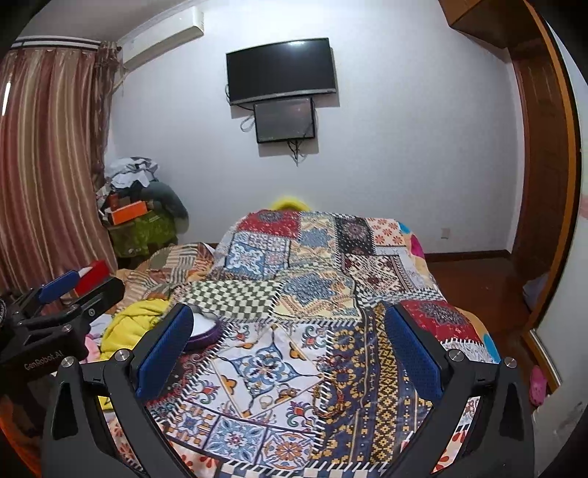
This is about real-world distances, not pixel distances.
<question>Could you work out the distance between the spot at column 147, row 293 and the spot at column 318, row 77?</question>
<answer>Approx. 154.3 centimetres.</answer>
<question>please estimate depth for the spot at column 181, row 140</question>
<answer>Approx. 152.9 centimetres.</answer>
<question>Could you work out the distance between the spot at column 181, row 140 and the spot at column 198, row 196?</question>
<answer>Approx. 48.2 centimetres.</answer>
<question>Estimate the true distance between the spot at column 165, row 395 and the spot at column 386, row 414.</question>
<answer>Approx. 31.2 centimetres.</answer>
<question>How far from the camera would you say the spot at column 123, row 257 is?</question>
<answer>Approx. 150.8 centimetres.</answer>
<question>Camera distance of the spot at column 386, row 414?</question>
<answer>Approx. 19.0 centimetres.</answer>
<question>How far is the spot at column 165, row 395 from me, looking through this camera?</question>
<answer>Approx. 25.4 centimetres.</answer>
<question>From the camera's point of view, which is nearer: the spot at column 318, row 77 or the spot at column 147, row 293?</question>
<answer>The spot at column 147, row 293.</answer>
